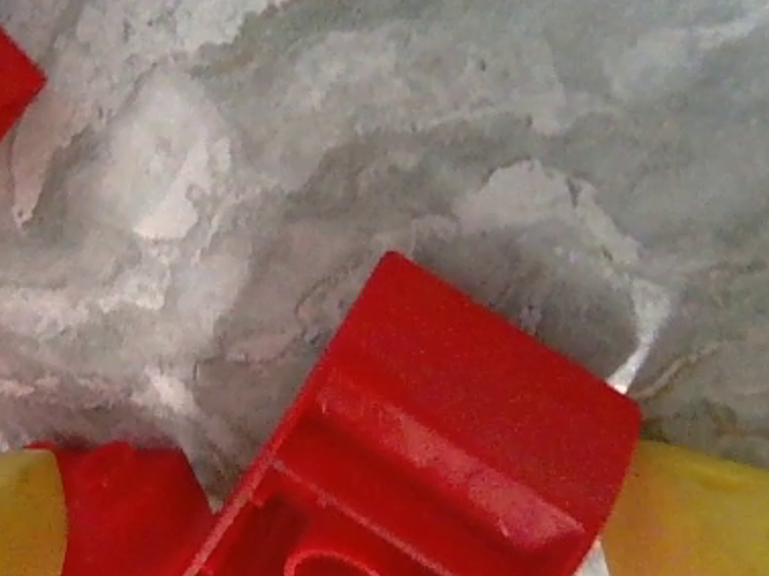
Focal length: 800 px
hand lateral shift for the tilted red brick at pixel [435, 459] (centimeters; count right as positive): +1.0
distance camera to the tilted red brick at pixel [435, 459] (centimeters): 7.7
